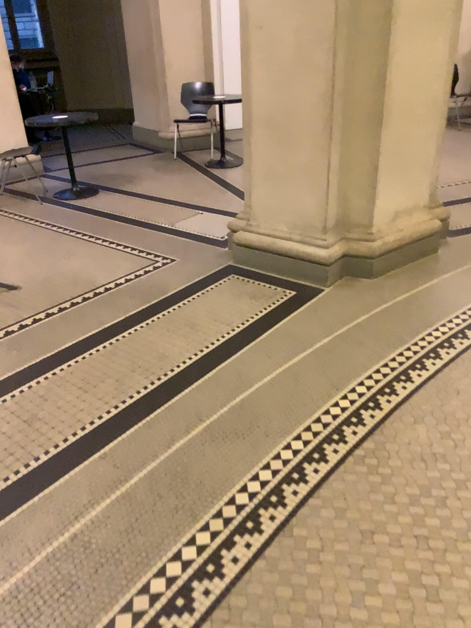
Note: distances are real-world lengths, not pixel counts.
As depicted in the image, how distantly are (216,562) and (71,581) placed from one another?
1.31 feet

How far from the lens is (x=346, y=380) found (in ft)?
7.25

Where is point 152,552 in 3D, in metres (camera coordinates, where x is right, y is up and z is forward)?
(-0.24, -0.71, 1.50)

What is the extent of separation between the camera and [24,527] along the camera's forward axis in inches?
62.6

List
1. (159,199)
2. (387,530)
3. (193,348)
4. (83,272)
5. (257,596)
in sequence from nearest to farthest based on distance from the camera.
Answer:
(257,596), (387,530), (193,348), (83,272), (159,199)

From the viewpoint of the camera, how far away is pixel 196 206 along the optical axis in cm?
456

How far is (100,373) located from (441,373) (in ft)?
4.91

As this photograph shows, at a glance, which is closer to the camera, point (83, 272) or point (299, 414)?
point (299, 414)

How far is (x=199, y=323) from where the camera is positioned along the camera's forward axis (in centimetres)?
270

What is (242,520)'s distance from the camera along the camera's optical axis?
1.59 meters

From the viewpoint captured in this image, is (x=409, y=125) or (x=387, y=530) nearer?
(x=387, y=530)

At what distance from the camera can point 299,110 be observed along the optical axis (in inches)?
110

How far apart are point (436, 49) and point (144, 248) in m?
2.20

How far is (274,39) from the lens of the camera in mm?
2748

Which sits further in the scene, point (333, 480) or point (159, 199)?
point (159, 199)

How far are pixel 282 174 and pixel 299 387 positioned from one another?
4.59 feet

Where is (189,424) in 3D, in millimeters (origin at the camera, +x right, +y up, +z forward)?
(-175, -451, 1995)

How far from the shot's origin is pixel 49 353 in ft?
8.22

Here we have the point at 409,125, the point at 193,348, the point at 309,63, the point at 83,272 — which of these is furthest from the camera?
the point at 83,272

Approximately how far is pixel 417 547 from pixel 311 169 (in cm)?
201

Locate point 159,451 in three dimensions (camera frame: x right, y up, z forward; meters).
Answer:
(-0.27, -0.52, 1.87)

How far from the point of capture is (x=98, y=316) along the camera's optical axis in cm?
282

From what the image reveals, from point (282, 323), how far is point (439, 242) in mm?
1526
